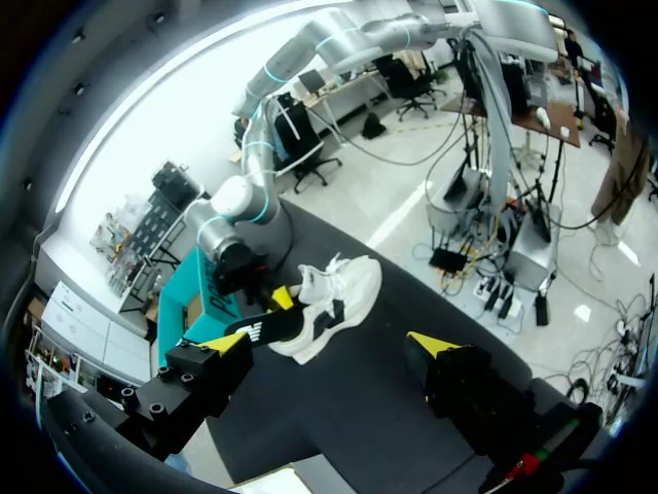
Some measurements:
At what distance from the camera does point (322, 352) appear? 43.5 centimeters.
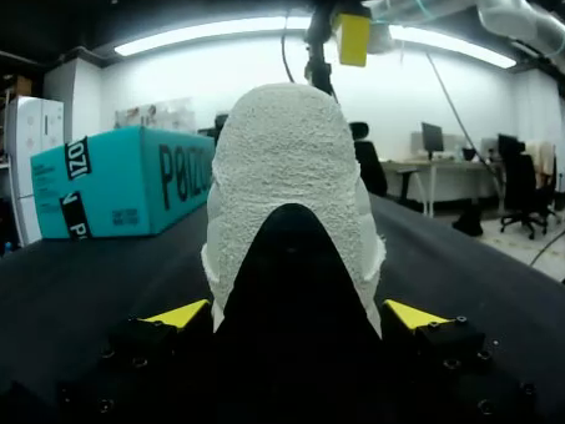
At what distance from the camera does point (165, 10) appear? 231.0 centimeters.
